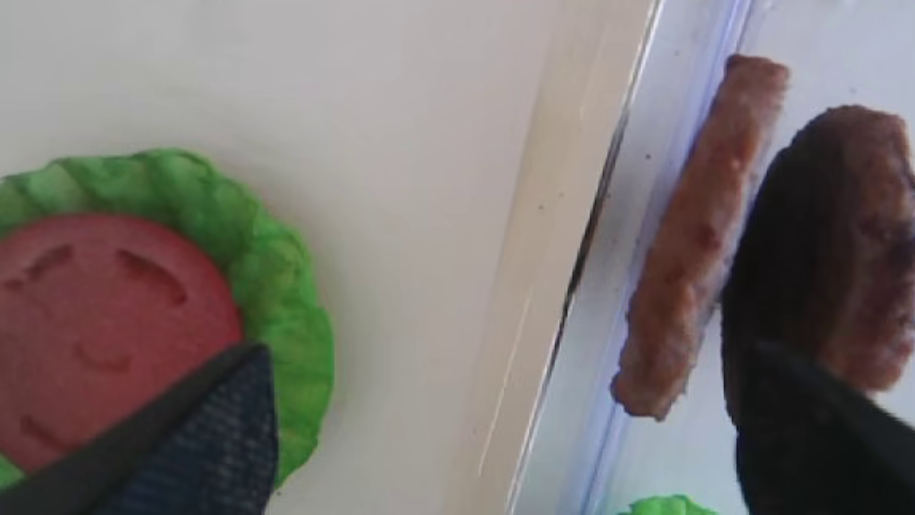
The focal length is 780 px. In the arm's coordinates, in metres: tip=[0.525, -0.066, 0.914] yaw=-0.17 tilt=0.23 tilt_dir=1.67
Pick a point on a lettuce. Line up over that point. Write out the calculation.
Lettuce: pixel (169, 187)
Where the gripper would land: (529, 251)
Gap right in the picture ≈ -0.104 m
Gap up in the picture ≈ 0.022 m
Picture right, in the arm's axes = (cos(yaw), sin(yaw)) = (cos(-0.17), sin(-0.17)) = (0.986, -0.169)
Picture up, in the arm's axes = (-sin(yaw), cos(yaw)) = (0.169, 0.986)
Move = gap right · picture right + gap up · picture up = -0.104 · (0.986, -0.169) + 0.022 · (0.169, 0.986) = (-0.099, 0.039) m
Goal = tip + move = (0.525, -0.066) + (-0.099, 0.039) = (0.426, -0.027) m
Length of the move = √((-0.099)² + 0.039²) = 0.106 m
Lined up before the move (within 0.02 m)? 0.106 ≥ 0.02, so no
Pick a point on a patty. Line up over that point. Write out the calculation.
Patty: pixel (692, 247)
Where the gripper would land: (529, 251)
Gap right in the picture ≈ 0.035 m
Gap up in the picture ≈ 0.017 m
Picture right, in the arm's axes = (cos(yaw), sin(yaw)) = (cos(-0.17), sin(-0.17)) = (0.986, -0.169)
Picture up, in the arm's axes = (-sin(yaw), cos(yaw)) = (0.169, 0.986)
Move = gap right · picture right + gap up · picture up = 0.035 · (0.986, -0.169) + 0.017 · (0.169, 0.986) = (0.037, 0.011) m
Goal = tip + move = (0.525, -0.066) + (0.037, 0.011) = (0.562, -0.055) m
Length of the move = √(0.037² + 0.011²) = 0.039 m
Lined up before the move (within 0.02 m)? 0.039 ≥ 0.02, so no
